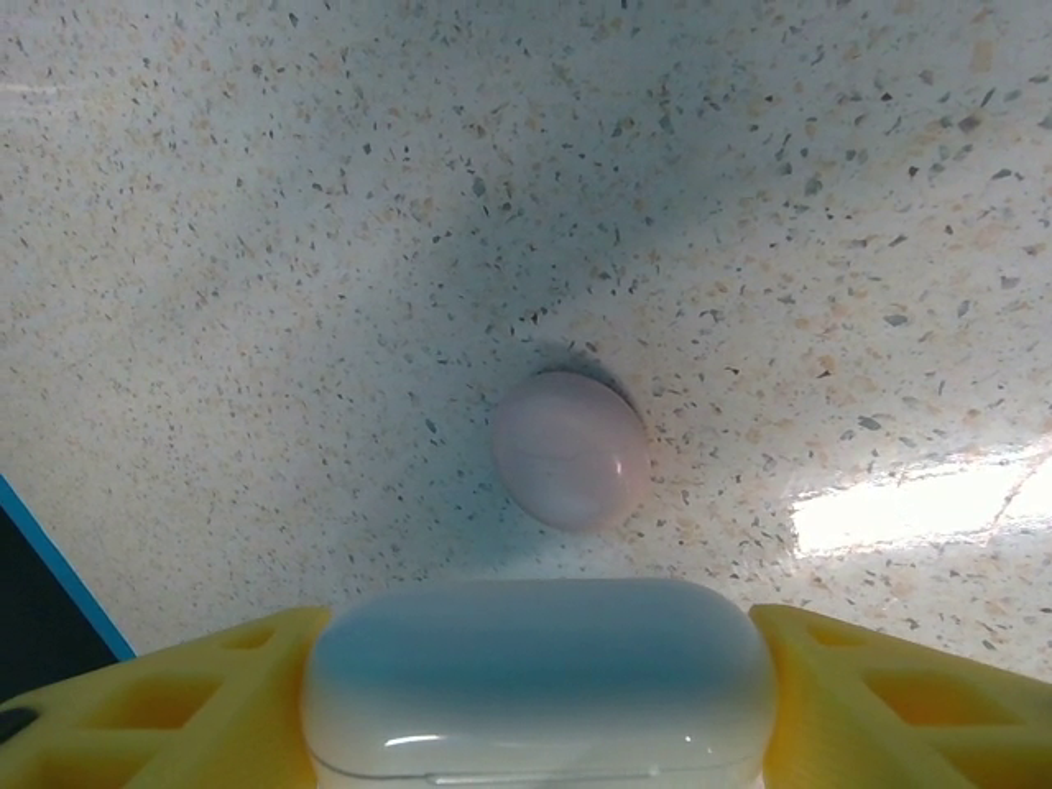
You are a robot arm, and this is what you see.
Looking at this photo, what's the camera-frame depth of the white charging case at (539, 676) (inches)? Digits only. 2.8
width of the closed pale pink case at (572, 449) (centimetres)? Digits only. 4.6
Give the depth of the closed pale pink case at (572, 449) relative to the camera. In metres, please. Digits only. 0.175
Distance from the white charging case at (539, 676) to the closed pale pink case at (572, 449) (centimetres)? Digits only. 10.6
